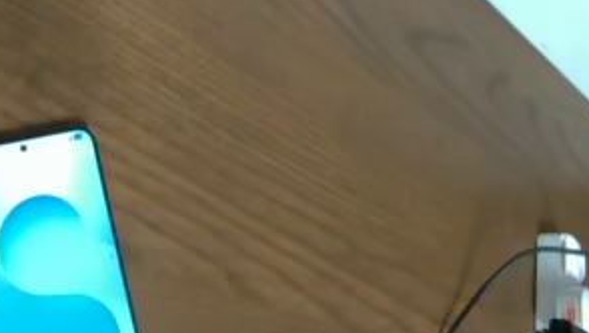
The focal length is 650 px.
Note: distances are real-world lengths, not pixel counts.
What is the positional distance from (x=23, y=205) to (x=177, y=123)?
0.348 ft

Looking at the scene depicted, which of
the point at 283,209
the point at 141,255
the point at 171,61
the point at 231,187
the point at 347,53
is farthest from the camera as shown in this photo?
the point at 347,53

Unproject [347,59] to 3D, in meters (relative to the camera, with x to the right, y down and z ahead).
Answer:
(0.038, -0.080, 0.489)

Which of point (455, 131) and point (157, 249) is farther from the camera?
point (455, 131)

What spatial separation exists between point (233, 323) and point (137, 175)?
0.106 m

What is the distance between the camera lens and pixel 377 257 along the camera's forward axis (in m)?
0.491

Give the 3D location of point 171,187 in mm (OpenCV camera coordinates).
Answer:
(-69, 12, 358)

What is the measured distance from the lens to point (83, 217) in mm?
305

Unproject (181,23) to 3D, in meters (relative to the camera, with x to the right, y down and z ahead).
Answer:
(-0.067, -0.084, 0.374)

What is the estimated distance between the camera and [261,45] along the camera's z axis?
1.384ft

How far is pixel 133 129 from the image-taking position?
0.342 metres

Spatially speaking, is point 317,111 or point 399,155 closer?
point 317,111

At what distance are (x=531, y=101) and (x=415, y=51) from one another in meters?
0.227

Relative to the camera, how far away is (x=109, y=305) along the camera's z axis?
312mm

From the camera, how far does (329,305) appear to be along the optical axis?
447 mm

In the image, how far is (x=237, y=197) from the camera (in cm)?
39.4

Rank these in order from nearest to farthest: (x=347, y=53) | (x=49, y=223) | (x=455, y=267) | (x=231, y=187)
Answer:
(x=49, y=223), (x=231, y=187), (x=347, y=53), (x=455, y=267)

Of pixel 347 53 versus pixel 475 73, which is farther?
pixel 475 73

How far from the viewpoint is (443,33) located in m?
0.603

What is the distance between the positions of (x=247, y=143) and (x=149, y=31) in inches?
3.68

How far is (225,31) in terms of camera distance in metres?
0.400

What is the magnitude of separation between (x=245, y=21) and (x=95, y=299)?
200 mm

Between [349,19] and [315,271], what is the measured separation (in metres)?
0.192
